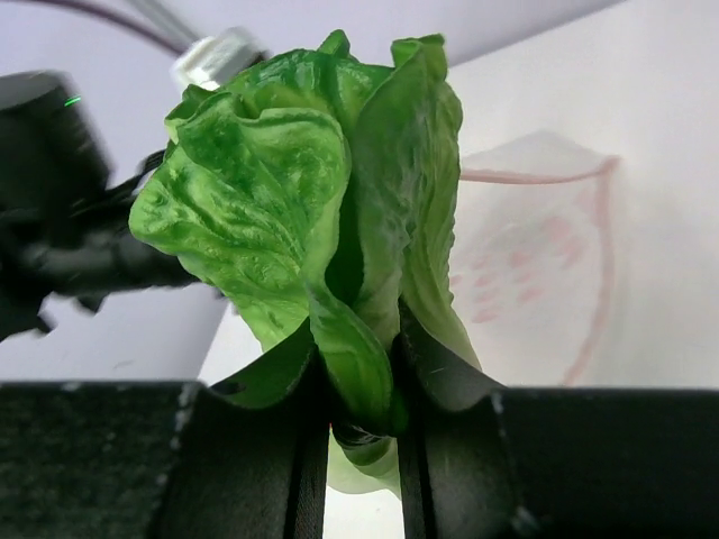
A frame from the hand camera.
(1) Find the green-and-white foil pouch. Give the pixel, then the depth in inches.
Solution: Green-and-white foil pouch not visible.
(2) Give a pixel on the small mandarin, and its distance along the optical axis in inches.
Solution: Small mandarin not visible.
